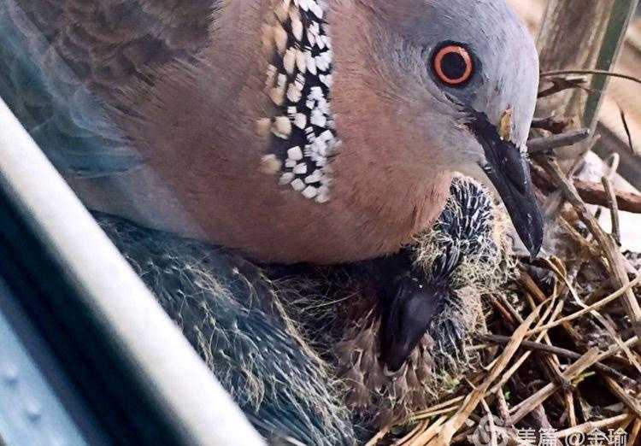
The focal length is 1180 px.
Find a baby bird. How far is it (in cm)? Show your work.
Position in the image: (332, 322)
Opposite edges: (181, 325), (479, 315)
Apparent size = √((479 - 181)² + (325 - 315)²) = 298 px
True size ≈ 4.8 cm
Depth = focal length · true size / apparent size = 1180 · 4.8 / 298 = 19.0 cm
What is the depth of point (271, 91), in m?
0.174
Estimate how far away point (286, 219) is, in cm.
18.2
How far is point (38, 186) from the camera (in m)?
0.146
